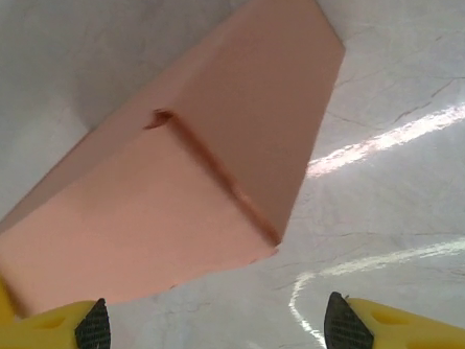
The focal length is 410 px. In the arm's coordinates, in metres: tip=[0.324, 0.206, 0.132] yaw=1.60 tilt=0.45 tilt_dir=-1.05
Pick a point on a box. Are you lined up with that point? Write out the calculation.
Box: pixel (195, 176)
Where the gripper would land: (236, 276)
Error right in the picture ≈ -0.009 m
Error up in the picture ≈ 0.031 m
Picture right, in the arm's axes = (cos(yaw), sin(yaw)) = (cos(1.60), sin(1.60)) = (-0.029, 1.000)
Picture up, in the arm's axes = (-sin(yaw), cos(yaw)) = (-1.000, -0.029)
Move = error right * picture right + error up * picture up = -0.009 * (-0.029, 1.000) + 0.031 * (-1.000, -0.029) = (-0.031, -0.010) m
New position = tip + move = (0.324, 0.206) + (-0.031, -0.010) = (0.293, 0.196) m
Distance to move = sqrt((-0.031)^2 + (-0.010)^2) = 0.033 m
Lined up (within 0.02 m)? 0.033 >= 0.02, so no
